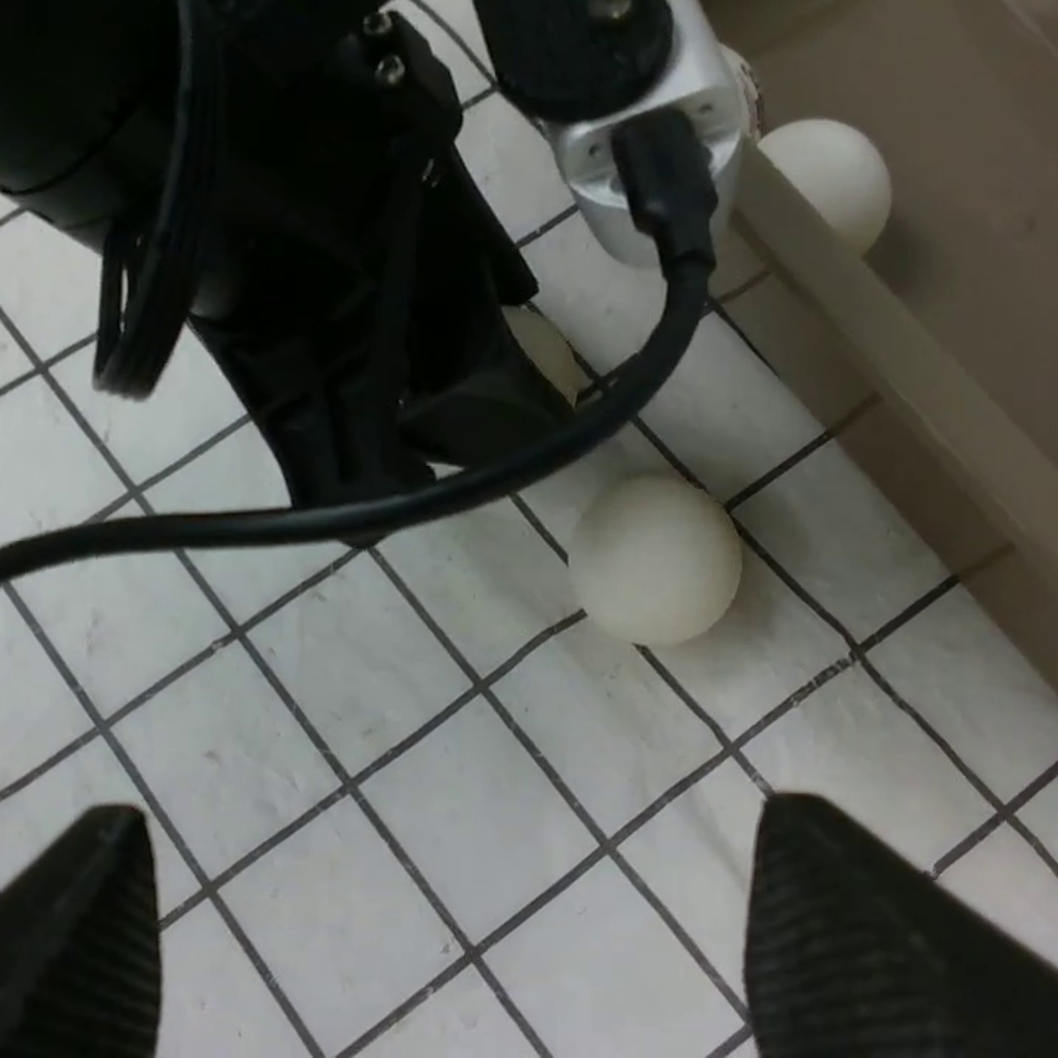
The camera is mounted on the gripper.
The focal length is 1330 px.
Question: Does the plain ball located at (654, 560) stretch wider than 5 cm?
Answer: no

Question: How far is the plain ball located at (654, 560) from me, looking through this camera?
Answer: about 30.3 cm

